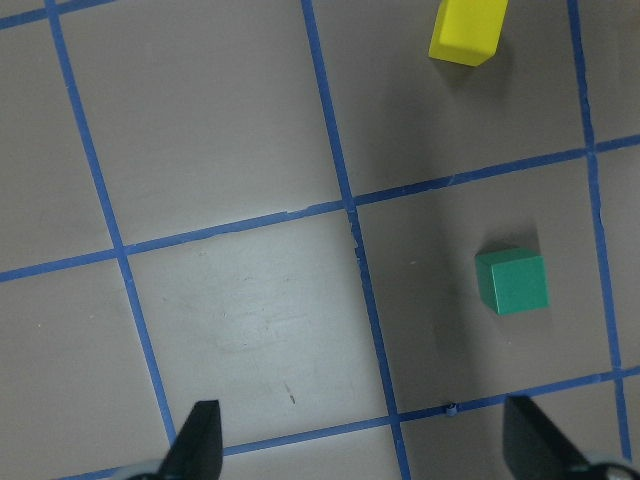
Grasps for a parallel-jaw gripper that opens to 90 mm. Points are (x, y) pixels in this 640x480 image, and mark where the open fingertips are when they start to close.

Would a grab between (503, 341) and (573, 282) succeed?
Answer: No

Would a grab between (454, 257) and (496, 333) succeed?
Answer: No

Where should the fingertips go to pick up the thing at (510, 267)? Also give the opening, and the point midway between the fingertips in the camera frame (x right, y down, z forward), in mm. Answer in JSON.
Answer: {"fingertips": [[463, 290], [550, 264]], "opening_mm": 87, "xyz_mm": [180, 35, 453]}

